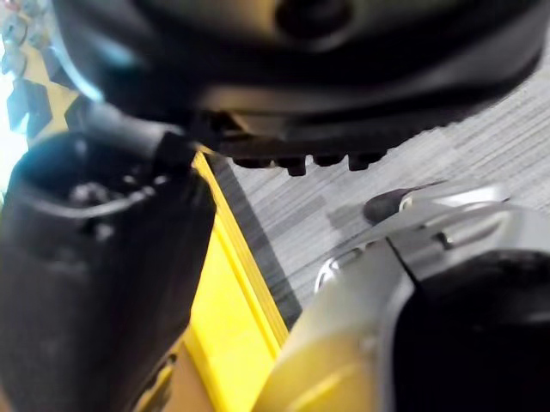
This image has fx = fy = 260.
1. What's the depth of point (221,379) in this frame (cm)?
49.4 centimeters, roughly.
2. Find the real distance, not the image one, between point (221,379) and point (326,191). (Unit: cm)
Estimated: 44.0 centimeters.
3. Point (326,191): less than 100 centimeters from camera?
yep
4. Compare the depth of point (28,23) and point (212,140). Which is farther?
Point (28,23) is further away.
